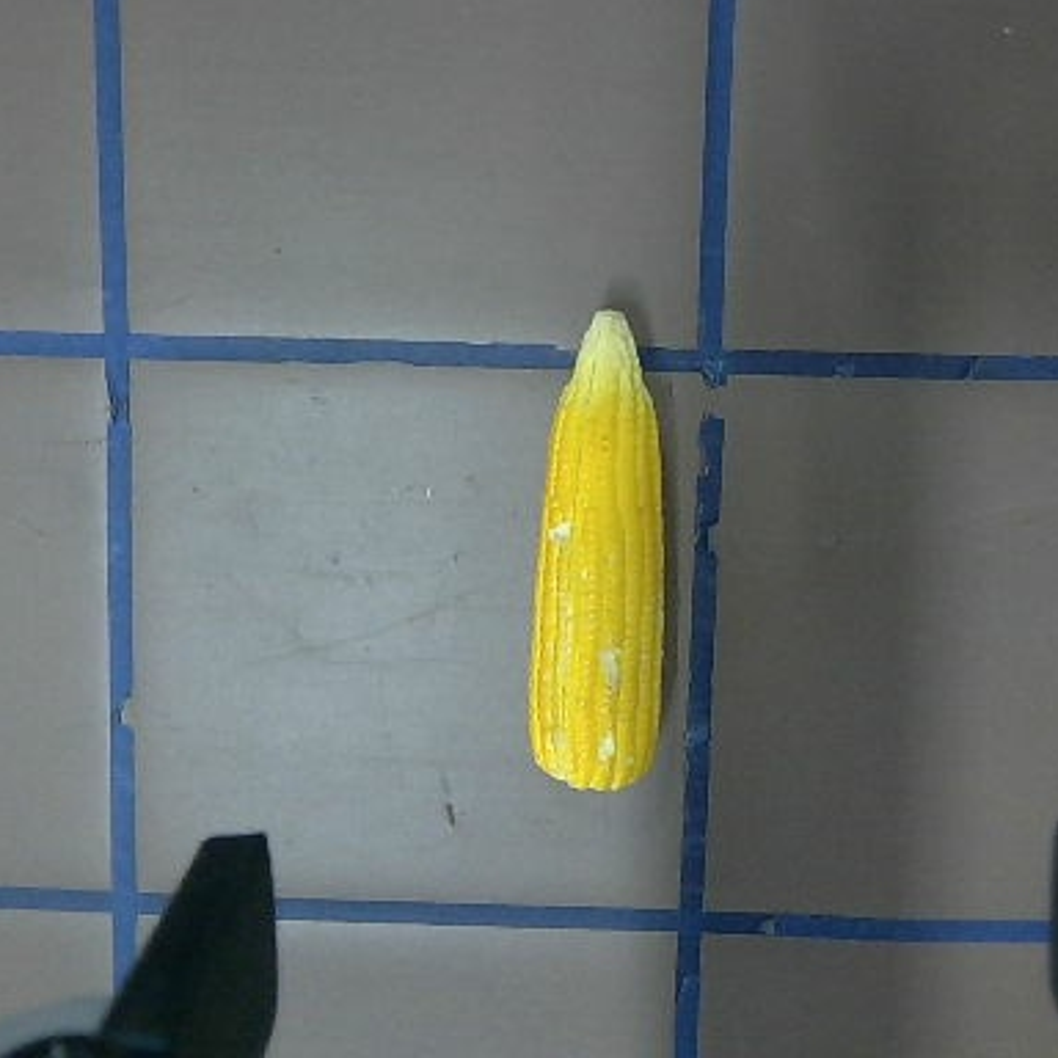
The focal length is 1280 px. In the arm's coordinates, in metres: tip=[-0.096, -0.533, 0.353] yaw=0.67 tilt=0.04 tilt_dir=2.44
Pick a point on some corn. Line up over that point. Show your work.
Corn: pixel (596, 588)
Going straight down, the gripper lands at: (600, 492)
Error right in the image ≈ -0.002 m
Error up in the image ≈ -0.034 m
Image right, in the arm's axes = (cos(yaw), sin(yaw)) = (cos(0.67), sin(0.67)) = (0.784, 0.621)
Image up, in the arm's axes = (-sin(yaw), cos(yaw)) = (-0.621, 0.784)
Move = error right × image right + error up × image up = -0.002 × (0.784, 0.621) + (-0.034) × (-0.621, 0.784) = (0.020, -0.028) m
Goal = tip + move = (-0.096, -0.533) + (0.020, -0.028) = (-0.076, -0.561) m
Length of the move = √(0.020² + (-0.028)²) = 0.034 m
Lined up already (within 0.02 m)? 0.034 ≥ 0.02, so no
